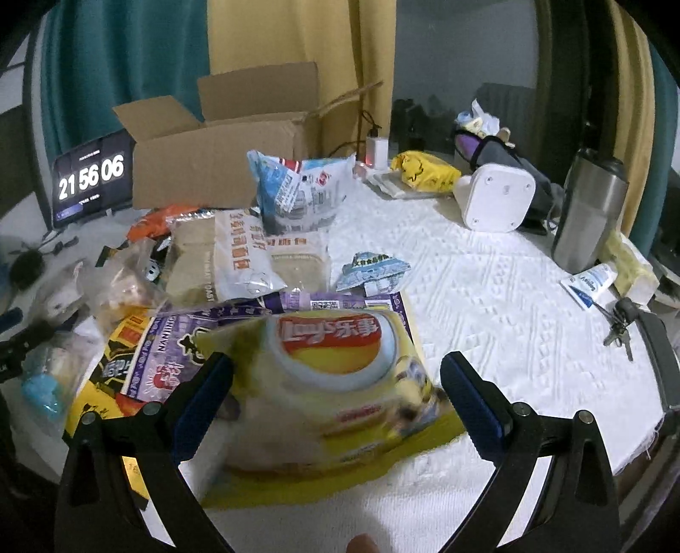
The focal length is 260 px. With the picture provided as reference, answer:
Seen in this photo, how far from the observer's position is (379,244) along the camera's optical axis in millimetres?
289

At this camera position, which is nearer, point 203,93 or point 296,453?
point 296,453

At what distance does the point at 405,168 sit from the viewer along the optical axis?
1.172 feet

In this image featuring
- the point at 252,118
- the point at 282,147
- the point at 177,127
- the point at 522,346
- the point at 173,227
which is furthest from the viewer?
the point at 252,118

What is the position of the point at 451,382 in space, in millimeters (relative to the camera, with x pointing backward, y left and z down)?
(-93, -46, 42)

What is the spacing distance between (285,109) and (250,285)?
0.457m

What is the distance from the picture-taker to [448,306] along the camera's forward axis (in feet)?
0.701

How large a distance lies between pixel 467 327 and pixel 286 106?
0.514 metres

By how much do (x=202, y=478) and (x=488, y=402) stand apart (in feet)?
0.484

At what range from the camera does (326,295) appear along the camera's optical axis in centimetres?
20.0

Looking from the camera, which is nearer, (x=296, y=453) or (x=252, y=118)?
(x=296, y=453)

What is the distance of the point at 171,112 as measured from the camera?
0.381 meters

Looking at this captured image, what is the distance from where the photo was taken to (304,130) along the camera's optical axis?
0.319m

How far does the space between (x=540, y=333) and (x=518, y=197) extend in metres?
0.190

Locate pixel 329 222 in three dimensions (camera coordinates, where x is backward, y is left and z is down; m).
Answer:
(-0.271, 0.008, -0.058)

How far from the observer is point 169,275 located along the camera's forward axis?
0.179 metres

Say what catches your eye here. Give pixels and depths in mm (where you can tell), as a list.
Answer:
- white textured cloth [488,306]: 212 mm
- purple snack packet [169,353]: 148 mm
- steel tumbler [590,209]

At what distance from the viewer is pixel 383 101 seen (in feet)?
1.337
